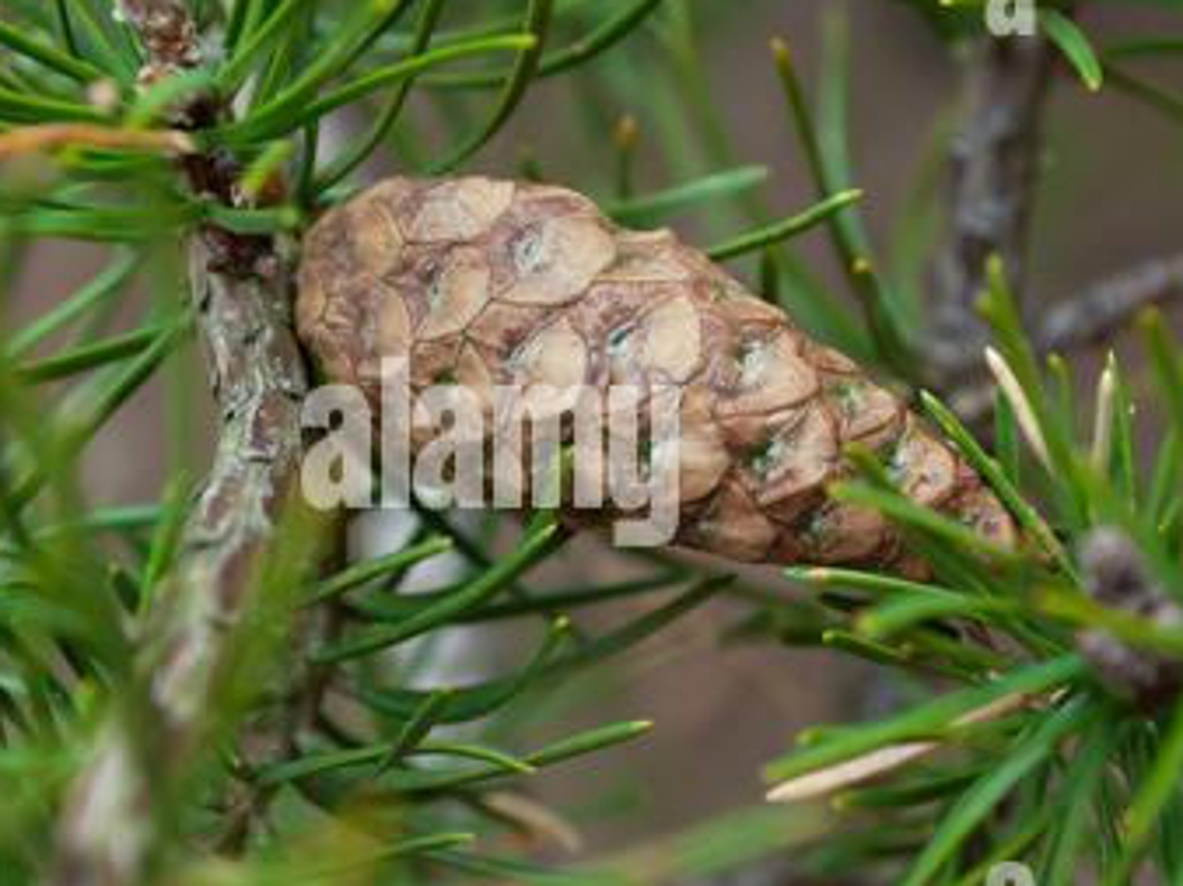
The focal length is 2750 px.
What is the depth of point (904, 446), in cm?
17.4
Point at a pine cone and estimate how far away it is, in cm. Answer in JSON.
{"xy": [635, 334], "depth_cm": 17.3}
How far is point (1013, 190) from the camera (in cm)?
22.9
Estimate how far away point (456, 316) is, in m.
0.175
